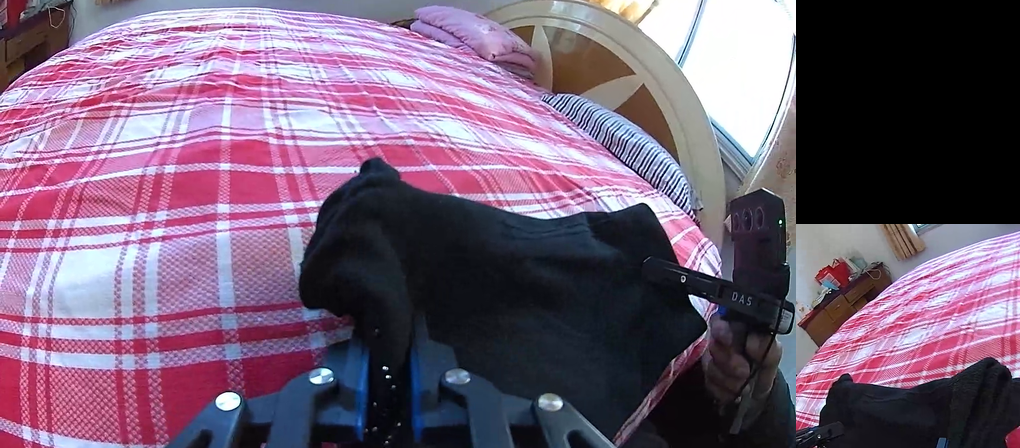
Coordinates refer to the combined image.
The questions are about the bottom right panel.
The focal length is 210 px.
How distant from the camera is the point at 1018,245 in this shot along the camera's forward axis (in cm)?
72.8

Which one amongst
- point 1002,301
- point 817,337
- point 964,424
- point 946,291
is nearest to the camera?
point 964,424

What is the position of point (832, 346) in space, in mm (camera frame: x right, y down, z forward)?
(-291, 27, 779)

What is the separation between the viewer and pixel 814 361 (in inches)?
29.97

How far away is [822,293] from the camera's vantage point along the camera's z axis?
2348 mm

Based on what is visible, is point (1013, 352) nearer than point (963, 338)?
Yes

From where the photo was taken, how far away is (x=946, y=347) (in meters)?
0.308

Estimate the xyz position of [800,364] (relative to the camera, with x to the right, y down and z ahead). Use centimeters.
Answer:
(-130.3, 24.5, 228.1)

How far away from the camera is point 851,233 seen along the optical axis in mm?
2785

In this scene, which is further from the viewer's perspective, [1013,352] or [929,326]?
[929,326]

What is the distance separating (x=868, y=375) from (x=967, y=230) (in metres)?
2.270

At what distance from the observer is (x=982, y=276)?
1.741ft

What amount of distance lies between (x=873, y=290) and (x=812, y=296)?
0.834 meters

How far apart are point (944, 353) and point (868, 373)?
0.562 ft

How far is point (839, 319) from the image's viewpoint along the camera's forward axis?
215.6cm

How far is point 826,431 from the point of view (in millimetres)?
241

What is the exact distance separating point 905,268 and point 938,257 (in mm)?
1328
